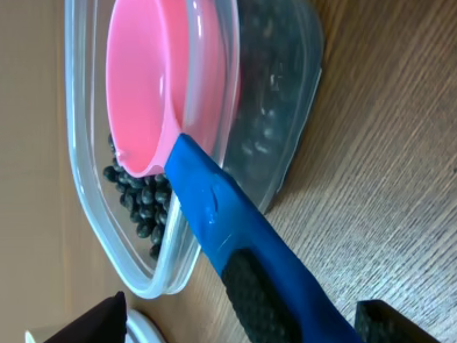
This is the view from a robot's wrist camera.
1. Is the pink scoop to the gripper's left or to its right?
Left
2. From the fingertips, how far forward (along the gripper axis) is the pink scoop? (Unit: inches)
Roughly 3.9 inches
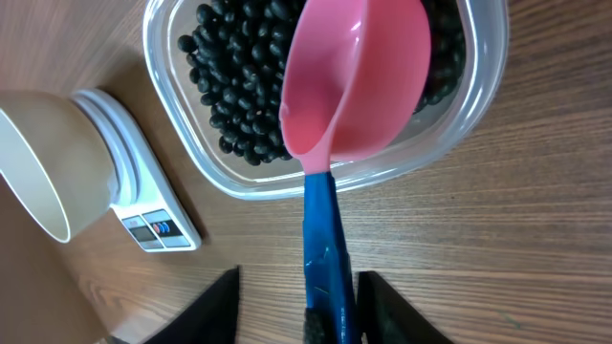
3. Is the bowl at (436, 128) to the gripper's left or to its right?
Right
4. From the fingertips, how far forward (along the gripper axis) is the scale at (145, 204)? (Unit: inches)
Roughly 9.7 inches
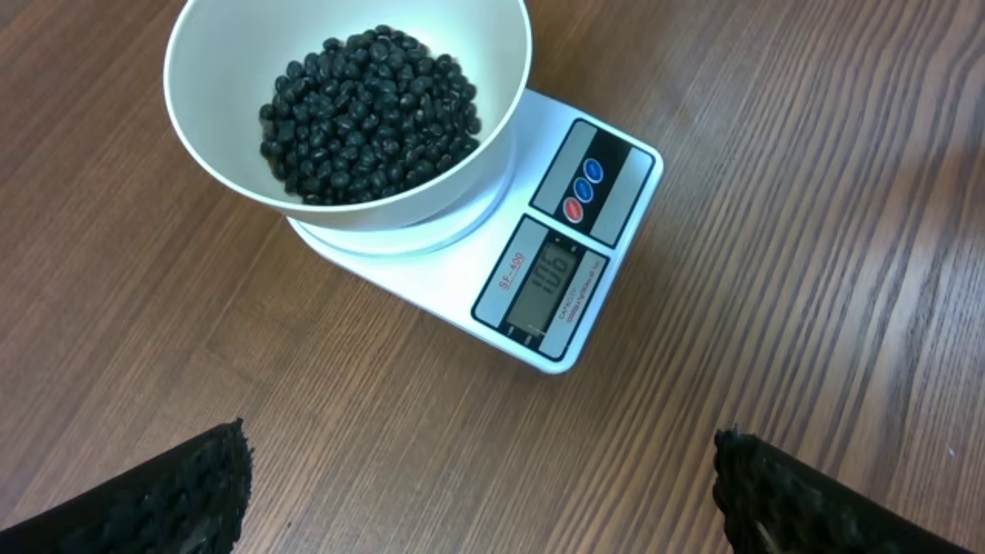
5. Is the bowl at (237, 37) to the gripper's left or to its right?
Left
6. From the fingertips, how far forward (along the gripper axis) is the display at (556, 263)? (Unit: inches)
Roughly 7.4 inches
